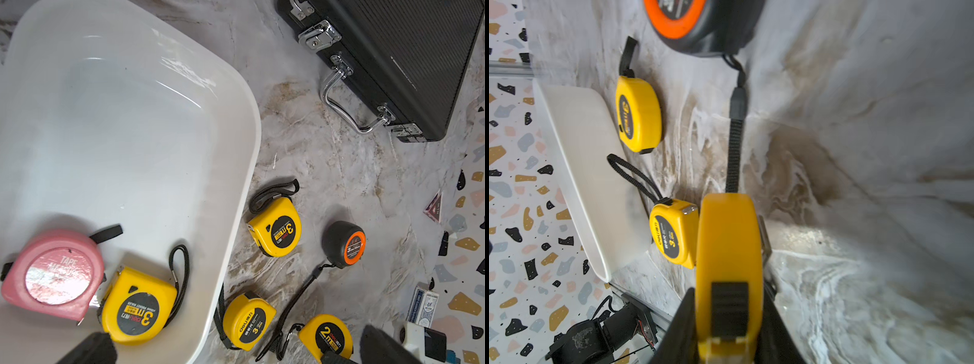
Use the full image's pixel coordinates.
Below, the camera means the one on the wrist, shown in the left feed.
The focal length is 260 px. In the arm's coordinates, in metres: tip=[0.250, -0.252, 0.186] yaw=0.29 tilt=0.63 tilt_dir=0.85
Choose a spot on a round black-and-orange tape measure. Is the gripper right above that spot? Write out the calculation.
Round black-and-orange tape measure: pixel (343, 243)
Going straight down, the gripper lands at: (141, 230)
Offset right in the picture ~ 0.240 m
Offset up in the picture ~ -0.041 m
Picture right, in the arm's axes = (cos(yaw), sin(yaw)) = (cos(0.29), sin(0.29)) = (0.958, 0.286)
Picture up, in the arm's axes = (-sin(yaw), cos(yaw)) = (-0.286, 0.958)
Move = offset right * picture right + offset up * picture up = 0.240 * (0.958, 0.286) + (-0.041) * (-0.286, 0.958) = (0.242, 0.029) m
Goal = tip + move = (0.250, -0.252) + (0.242, 0.029) = (0.492, -0.223) m
Length of the move = sqrt(0.242**2 + 0.029**2) = 0.244 m
Lined up (within 0.02 m)? 0.244 >= 0.02, so no
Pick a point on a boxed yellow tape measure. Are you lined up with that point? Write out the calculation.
Boxed yellow tape measure: pixel (139, 308)
Going straight down, the gripper lands at: (141, 230)
Offset right in the picture ~ -0.009 m
Offset up in the picture ~ -0.058 m
Picture right, in the arm's axes = (cos(yaw), sin(yaw)) = (cos(0.29), sin(0.29)) = (0.958, 0.286)
Picture up, in the arm's axes = (-sin(yaw), cos(yaw)) = (-0.286, 0.958)
Move = offset right * picture right + offset up * picture up = -0.009 * (0.958, 0.286) + (-0.058) * (-0.286, 0.958) = (0.008, -0.058) m
Goal = tip + move = (0.250, -0.252) + (0.008, -0.058) = (0.258, -0.310) m
Length of the move = sqrt(0.008**2 + (-0.058)**2) = 0.059 m
Lined up (within 0.02 m)? 0.059 >= 0.02, so no
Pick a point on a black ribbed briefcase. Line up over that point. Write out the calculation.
Black ribbed briefcase: pixel (392, 37)
Going straight down, the gripper lands at: (141, 230)
Offset right in the picture ~ 0.258 m
Offset up in the picture ~ 0.182 m
Picture right, in the arm's axes = (cos(yaw), sin(yaw)) = (cos(0.29), sin(0.29)) = (0.958, 0.286)
Picture up, in the arm's axes = (-sin(yaw), cos(yaw)) = (-0.286, 0.958)
Move = offset right * picture right + offset up * picture up = 0.258 * (0.958, 0.286) + 0.182 * (-0.286, 0.958) = (0.195, 0.248) m
Goal = tip + move = (0.250, -0.252) + (0.195, 0.248) = (0.445, -0.004) m
Length of the move = sqrt(0.195**2 + 0.248**2) = 0.315 m
Lined up to begin with (within 0.02 m)? 0.315 >= 0.02, so no
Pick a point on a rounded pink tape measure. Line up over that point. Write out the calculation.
Rounded pink tape measure: pixel (53, 275)
Going straight down, the gripper lands at: (141, 230)
Offset right in the picture ~ -0.067 m
Offset up in the picture ~ -0.017 m
Picture right, in the arm's axes = (cos(yaw), sin(yaw)) = (cos(0.29), sin(0.29)) = (0.958, 0.286)
Picture up, in the arm's axes = (-sin(yaw), cos(yaw)) = (-0.286, 0.958)
Move = offset right * picture right + offset up * picture up = -0.067 * (0.958, 0.286) + (-0.017) * (-0.286, 0.958) = (-0.059, -0.035) m
Goal = tip + move = (0.250, -0.252) + (-0.059, -0.035) = (0.191, -0.287) m
Length of the move = sqrt((-0.059)**2 + (-0.035)**2) = 0.069 m
Lined up to begin with (within 0.02 m)? 0.069 >= 0.02, so no
